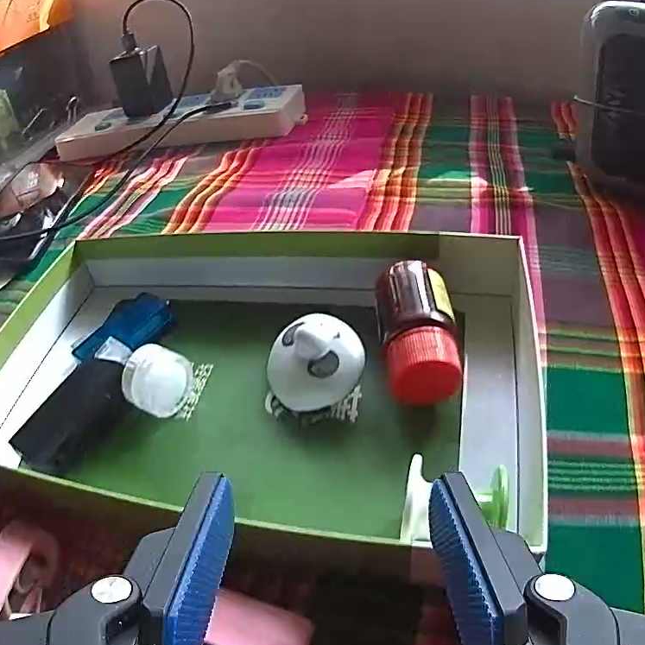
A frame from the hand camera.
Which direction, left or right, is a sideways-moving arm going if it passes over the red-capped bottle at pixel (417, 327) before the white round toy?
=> left
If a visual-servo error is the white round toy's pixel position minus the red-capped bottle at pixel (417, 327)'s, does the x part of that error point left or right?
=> left
